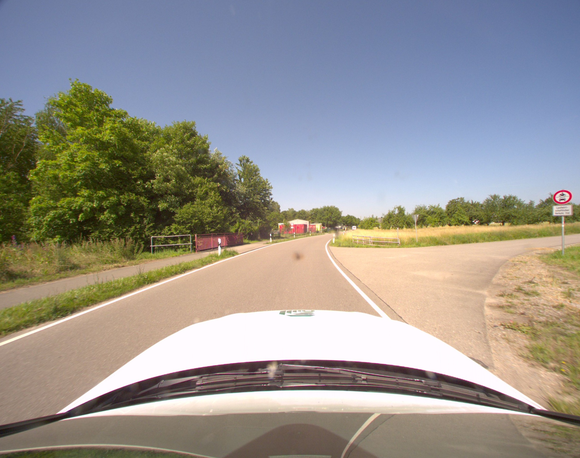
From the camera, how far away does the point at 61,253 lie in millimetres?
7920

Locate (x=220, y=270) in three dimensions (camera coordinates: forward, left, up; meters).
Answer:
(8.27, 2.82, -1.60)

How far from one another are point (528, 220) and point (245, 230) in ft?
221

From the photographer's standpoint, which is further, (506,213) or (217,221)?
(506,213)

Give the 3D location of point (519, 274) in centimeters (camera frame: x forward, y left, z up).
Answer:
(664, -691, -140)

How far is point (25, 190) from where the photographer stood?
55.6ft

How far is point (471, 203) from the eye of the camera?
64.2 m

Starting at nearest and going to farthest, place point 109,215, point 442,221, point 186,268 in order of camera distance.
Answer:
point 186,268 → point 109,215 → point 442,221

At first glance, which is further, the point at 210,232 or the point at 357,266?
the point at 210,232

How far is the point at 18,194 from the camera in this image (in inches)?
658

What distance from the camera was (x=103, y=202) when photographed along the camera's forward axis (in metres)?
14.4

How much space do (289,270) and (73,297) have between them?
5.60 meters

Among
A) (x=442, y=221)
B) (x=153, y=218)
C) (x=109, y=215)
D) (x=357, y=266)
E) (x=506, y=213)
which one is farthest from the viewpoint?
(x=442, y=221)

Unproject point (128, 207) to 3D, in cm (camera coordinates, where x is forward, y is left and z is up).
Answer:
(1595, 1218, 145)

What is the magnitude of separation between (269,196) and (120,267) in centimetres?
2457

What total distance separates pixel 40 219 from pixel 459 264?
870 inches

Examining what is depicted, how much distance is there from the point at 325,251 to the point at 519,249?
37.4ft

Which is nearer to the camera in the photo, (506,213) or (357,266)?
(357,266)

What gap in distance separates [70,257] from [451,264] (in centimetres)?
1485

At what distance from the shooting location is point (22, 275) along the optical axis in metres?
6.75

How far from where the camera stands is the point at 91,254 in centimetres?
958

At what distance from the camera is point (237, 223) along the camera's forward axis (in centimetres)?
2942

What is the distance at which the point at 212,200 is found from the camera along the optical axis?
19483 mm
